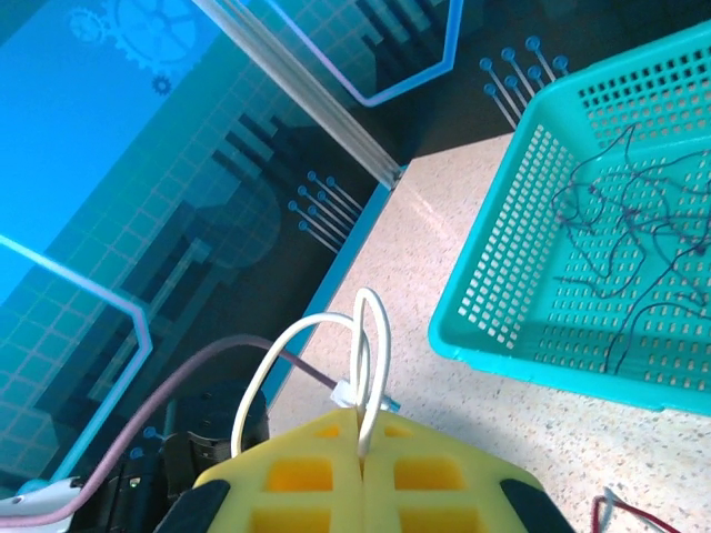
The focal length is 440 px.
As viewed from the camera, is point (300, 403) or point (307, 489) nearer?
point (307, 489)

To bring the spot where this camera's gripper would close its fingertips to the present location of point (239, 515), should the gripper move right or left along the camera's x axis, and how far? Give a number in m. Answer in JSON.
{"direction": "left", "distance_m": 0.017}

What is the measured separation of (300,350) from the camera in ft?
2.54

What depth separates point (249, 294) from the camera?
790mm

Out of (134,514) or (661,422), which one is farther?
(661,422)

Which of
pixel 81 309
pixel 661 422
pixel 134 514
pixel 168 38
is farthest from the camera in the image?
pixel 168 38

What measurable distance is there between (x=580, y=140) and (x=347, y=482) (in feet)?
1.81

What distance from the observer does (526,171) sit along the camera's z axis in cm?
47.6

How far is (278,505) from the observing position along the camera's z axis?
0.191 feet

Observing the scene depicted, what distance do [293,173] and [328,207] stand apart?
0.314ft

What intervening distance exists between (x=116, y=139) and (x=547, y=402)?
27.19 inches

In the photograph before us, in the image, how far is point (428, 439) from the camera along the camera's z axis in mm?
75

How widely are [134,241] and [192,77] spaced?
0.29 meters

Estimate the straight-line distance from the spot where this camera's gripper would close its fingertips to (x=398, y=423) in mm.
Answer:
13

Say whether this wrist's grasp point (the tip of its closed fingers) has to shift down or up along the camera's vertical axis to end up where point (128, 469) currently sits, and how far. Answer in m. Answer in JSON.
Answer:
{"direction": "down", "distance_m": 0.118}

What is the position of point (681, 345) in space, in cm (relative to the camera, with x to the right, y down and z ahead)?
(26.1, 6.0, 34.6)

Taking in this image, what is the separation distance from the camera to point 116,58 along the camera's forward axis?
2.168 feet

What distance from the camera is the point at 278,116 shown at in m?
0.81

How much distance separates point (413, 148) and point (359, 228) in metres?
0.19

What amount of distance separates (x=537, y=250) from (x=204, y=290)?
1.760ft

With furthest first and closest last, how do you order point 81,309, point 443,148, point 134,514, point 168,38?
point 443,148 > point 168,38 > point 81,309 > point 134,514

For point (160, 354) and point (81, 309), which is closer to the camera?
point (81, 309)

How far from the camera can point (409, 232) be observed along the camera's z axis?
73.2cm

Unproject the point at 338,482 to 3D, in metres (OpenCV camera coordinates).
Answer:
(-0.003, 0.031, 0.063)

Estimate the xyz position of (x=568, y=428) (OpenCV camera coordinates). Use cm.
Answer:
(18.3, 13.6, 37.3)

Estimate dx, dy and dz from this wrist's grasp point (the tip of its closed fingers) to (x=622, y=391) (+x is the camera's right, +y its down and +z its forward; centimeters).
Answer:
(16.0, 3.9, 16.8)

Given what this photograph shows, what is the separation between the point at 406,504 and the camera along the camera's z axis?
5.8 cm
